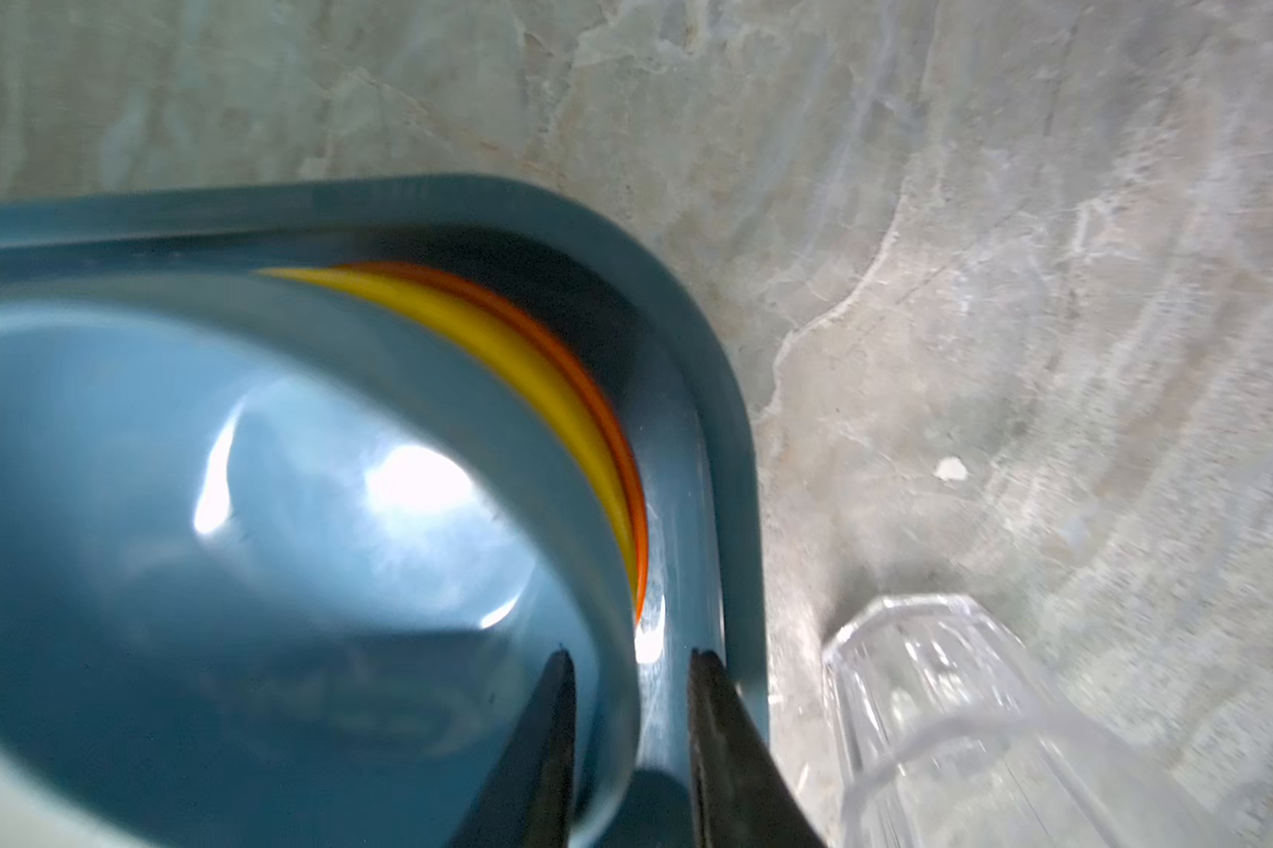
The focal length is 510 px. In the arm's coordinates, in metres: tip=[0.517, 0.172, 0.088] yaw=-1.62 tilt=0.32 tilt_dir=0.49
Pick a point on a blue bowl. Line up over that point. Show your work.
Blue bowl: at (250, 548)
Spot straight below the gripper: (625, 678)
Error right in the image ≈ -0.084 m
Error up in the image ≈ 0.015 m
Image right, in the arm's axes = (cos(yaw), sin(yaw)) = (cos(-1.62), sin(-1.62)) = (-0.049, -0.999)
Image up, in the arm's axes = (-sin(yaw), cos(yaw)) = (0.999, -0.049)
Move = error right × image right + error up × image up = -0.084 × (-0.049, -0.999) + 0.015 × (0.999, -0.049) = (0.019, 0.083) m
New position = tip + move = (0.517, 0.172) + (0.019, 0.083) = (0.536, 0.255) m
Distance to move = √(0.019² + 0.083²) = 0.085 m
Lined up to begin with (within 0.02 m)? 0.085 ≥ 0.02, so no
